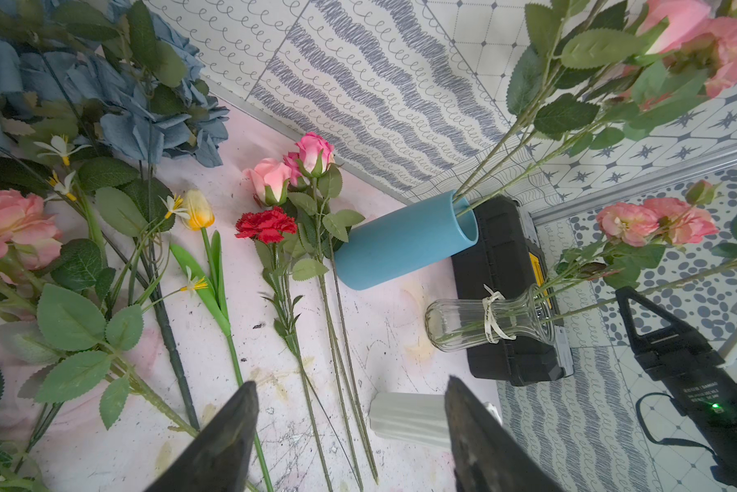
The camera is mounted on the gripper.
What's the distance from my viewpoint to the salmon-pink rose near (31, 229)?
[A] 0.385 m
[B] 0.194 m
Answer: B
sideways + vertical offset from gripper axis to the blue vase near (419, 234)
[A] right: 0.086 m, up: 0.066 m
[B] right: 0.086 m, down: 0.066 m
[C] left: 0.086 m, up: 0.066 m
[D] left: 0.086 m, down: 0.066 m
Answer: B
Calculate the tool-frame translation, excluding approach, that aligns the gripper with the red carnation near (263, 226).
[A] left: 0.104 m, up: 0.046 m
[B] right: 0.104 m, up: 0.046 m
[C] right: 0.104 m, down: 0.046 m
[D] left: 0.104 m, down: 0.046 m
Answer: D
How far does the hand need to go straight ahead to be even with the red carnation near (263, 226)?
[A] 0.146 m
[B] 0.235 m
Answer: B
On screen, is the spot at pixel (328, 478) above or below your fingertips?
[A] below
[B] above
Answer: A
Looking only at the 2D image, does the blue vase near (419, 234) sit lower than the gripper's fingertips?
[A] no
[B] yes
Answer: A
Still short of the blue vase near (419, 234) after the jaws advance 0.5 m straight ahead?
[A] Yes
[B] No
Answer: B
